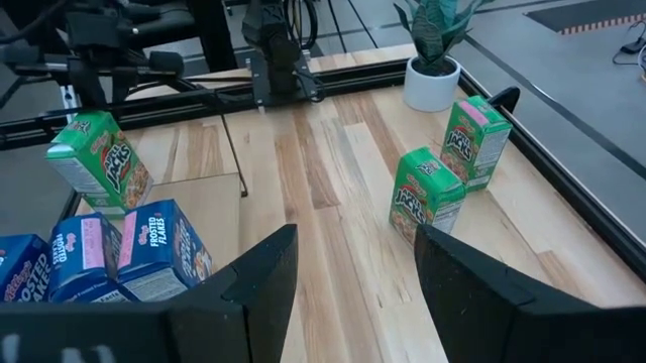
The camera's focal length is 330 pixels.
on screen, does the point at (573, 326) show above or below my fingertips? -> Below
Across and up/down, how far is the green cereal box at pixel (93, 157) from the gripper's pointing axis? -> Left 0.290 metres, down 0.051 metres
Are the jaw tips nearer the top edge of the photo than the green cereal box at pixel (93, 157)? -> No
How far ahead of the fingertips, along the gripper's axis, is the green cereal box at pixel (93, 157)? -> Around 0.277 metres
